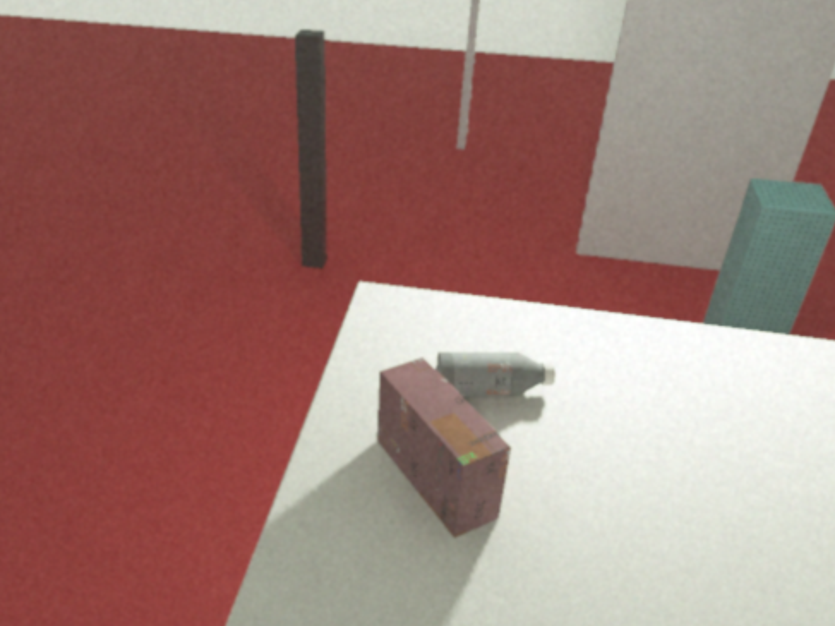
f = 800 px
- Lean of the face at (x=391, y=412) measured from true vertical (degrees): 0
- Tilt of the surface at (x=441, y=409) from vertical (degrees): 90
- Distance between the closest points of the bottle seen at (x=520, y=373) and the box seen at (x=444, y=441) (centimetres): 4.5
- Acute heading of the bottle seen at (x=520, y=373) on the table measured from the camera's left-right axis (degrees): 5
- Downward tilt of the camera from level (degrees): 35
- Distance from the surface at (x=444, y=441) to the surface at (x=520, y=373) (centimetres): 22.0
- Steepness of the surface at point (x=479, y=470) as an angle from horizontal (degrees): 89
